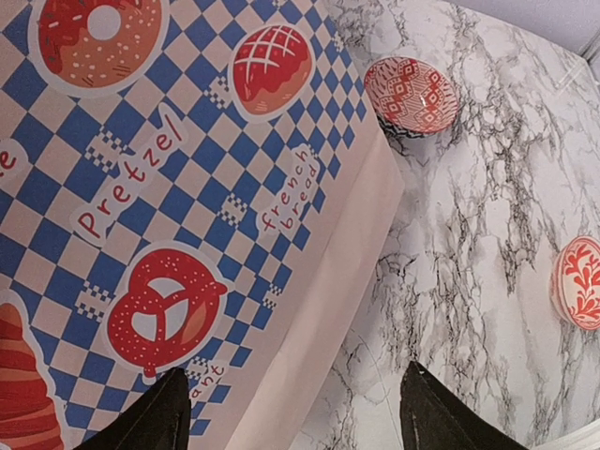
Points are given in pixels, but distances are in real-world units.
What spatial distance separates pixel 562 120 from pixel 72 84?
2.101 feet

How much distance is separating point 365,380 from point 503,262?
0.713 feet

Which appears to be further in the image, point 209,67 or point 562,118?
point 562,118

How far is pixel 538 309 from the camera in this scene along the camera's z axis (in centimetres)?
31.5

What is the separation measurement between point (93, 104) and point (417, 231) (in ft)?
1.098

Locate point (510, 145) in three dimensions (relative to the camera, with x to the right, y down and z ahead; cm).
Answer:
(31.3, -11.0, 38.3)

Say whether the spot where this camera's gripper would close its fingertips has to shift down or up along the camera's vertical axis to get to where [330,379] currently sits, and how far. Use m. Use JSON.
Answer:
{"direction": "down", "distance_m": 0.108}

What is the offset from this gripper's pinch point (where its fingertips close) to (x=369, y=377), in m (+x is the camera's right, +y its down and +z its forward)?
(0.079, 0.108, 0.209)

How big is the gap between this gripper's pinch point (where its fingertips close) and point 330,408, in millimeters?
246

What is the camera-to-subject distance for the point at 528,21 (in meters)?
0.475

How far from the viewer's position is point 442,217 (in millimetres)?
353

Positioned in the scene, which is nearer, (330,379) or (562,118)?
(330,379)

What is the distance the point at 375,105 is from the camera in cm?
37.9

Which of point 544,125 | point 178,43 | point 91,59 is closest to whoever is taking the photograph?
point 91,59

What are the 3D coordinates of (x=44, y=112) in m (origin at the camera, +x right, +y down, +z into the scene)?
(-0.086, -0.038, 0.085)

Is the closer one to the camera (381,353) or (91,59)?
(91,59)

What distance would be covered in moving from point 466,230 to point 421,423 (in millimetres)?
323

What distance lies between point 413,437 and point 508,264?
341 millimetres

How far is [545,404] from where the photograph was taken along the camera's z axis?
27.7 centimetres

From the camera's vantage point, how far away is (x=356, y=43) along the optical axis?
43.9 centimetres

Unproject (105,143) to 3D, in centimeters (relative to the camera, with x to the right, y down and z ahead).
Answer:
(-7.0, -2.9, 10.4)

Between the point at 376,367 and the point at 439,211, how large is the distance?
19.1cm

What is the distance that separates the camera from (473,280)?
12.98 inches

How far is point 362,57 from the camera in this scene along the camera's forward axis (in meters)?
0.428

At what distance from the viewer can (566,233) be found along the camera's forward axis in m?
0.343

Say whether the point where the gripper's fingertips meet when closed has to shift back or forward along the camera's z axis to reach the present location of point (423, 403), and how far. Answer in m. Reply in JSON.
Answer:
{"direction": "back", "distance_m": 0.018}

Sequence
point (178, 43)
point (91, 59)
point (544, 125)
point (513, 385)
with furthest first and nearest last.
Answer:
point (544, 125) → point (513, 385) → point (178, 43) → point (91, 59)
